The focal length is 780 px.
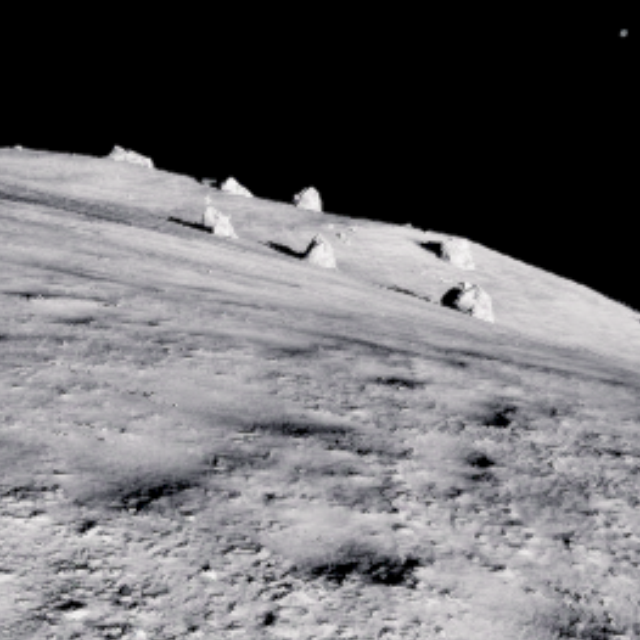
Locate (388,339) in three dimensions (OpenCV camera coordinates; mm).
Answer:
(878, 197, 10899)

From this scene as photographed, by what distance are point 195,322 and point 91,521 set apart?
5.20m

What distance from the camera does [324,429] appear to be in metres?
5.94

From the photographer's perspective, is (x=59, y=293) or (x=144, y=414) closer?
(x=144, y=414)

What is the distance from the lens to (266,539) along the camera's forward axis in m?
3.99

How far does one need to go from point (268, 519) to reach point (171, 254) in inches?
483

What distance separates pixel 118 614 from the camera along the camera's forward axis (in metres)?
3.15

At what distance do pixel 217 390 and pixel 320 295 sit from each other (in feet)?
30.7

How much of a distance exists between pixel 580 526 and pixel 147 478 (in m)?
2.68

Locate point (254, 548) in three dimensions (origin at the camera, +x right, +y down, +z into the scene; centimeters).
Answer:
(-33, 104, 386)

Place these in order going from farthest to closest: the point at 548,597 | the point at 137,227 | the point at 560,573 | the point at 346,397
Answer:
1. the point at 137,227
2. the point at 346,397
3. the point at 560,573
4. the point at 548,597

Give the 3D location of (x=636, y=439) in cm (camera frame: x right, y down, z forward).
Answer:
(291, 104, 788)

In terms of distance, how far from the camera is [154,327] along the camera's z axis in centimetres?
819

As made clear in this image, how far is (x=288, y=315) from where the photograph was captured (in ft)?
36.4

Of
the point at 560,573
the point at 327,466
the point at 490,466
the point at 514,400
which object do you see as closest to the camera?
the point at 560,573

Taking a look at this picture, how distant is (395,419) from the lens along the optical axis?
6.64m

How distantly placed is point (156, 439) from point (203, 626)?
189 centimetres

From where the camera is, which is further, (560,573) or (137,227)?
(137,227)

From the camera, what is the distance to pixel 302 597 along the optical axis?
3546 millimetres

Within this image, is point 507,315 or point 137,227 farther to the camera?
point 507,315

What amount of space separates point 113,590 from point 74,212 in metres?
18.4

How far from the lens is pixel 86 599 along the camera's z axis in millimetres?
3182

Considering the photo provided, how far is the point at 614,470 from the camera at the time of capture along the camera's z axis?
663cm
